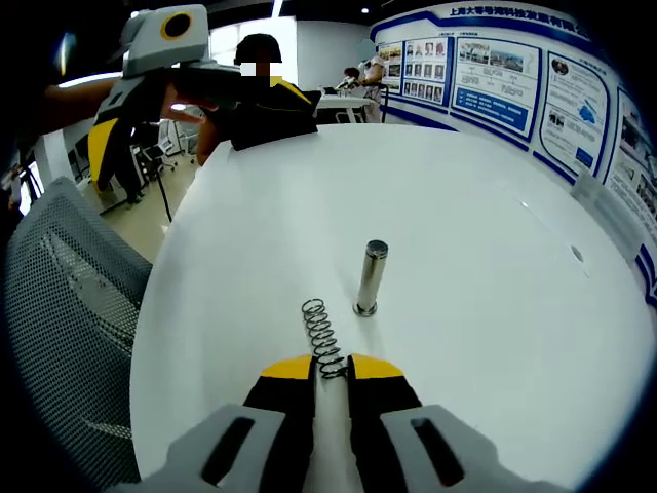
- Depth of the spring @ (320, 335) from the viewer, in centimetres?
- Approximately 12.9 centimetres.
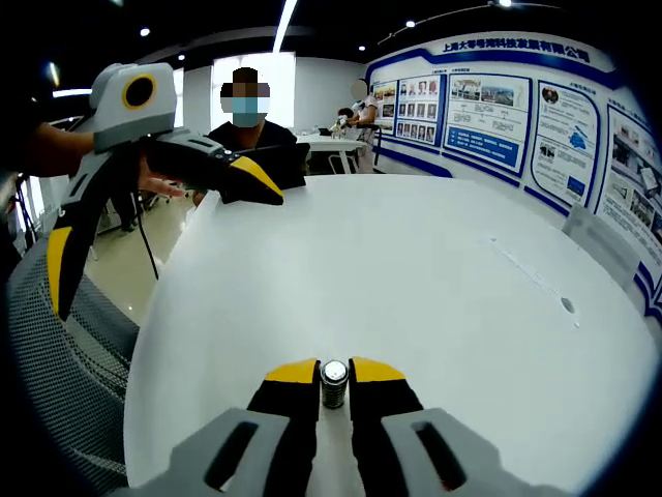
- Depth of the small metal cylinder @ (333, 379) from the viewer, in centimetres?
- Approximately 10.0 centimetres.
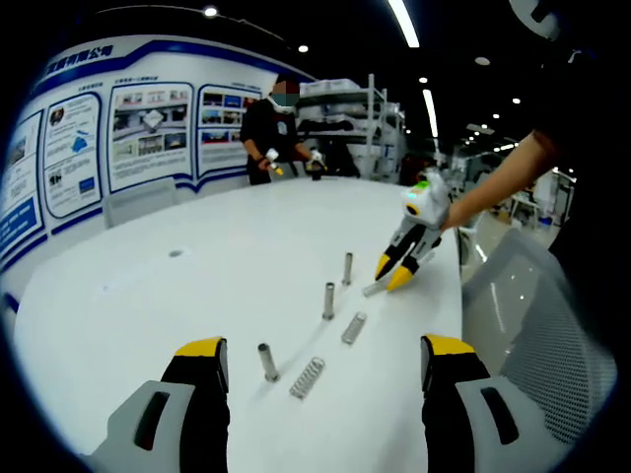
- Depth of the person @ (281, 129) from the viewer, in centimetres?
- Approximately 137.3 centimetres.
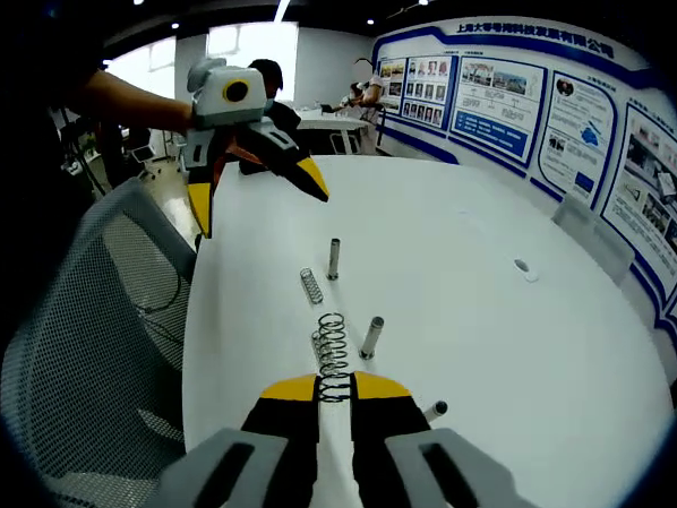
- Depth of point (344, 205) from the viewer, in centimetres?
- Approximately 50.3 centimetres.
